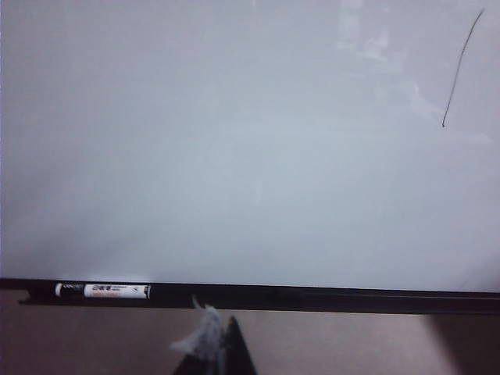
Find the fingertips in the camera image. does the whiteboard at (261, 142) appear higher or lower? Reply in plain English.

The whiteboard at (261, 142) is higher in the camera image.

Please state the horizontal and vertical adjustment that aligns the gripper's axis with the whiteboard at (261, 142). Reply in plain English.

Shift 1.1 cm to the right and 6.2 cm down.

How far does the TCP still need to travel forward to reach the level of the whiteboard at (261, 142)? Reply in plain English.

Roughly 29.3 cm.

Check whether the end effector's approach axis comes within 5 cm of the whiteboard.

nope

